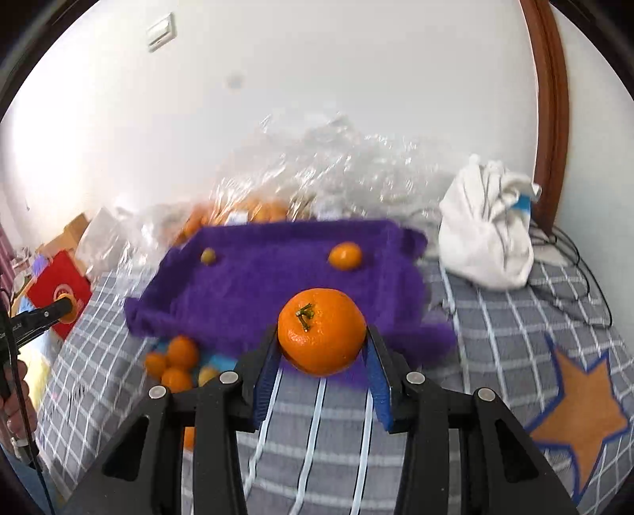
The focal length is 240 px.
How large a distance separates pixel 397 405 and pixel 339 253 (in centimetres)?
23.8

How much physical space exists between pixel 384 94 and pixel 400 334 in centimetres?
40.5

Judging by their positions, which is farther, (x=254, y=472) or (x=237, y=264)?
(x=237, y=264)

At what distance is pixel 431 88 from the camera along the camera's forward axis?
0.319 meters

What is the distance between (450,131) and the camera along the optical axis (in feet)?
1.187

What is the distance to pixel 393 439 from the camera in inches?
5.90

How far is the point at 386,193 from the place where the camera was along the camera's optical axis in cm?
39.3

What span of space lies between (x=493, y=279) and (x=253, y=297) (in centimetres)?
28.4

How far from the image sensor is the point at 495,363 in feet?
0.563

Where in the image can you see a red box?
(60,289)

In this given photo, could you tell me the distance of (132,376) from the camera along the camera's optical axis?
21.7 centimetres

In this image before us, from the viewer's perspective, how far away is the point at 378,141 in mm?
353

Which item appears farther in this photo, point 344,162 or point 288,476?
point 344,162

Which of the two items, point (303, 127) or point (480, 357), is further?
point (303, 127)

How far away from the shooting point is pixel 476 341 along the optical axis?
0.195 meters

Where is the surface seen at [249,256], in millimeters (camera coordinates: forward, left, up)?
(366, 112, 21)

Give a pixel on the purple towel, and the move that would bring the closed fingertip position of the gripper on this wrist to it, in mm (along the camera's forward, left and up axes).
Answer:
[277, 285], offset (177, 56, 16)

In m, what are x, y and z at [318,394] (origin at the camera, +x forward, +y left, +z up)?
(0.193, 0.003, -0.109)

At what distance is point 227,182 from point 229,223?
0.090 meters
